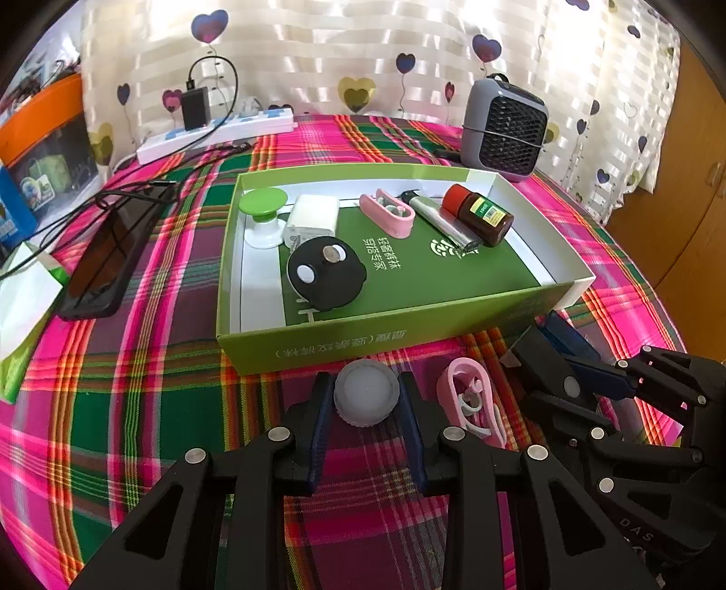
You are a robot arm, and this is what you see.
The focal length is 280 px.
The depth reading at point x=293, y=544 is 8.1 centimeters.
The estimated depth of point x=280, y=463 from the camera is 6.9 centimeters.
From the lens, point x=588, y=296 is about 18.9 centimeters away.
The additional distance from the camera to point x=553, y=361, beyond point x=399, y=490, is 2.3 centimeters.
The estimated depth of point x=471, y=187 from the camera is 24.0 centimeters.
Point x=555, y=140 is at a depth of 49.6 centimeters.
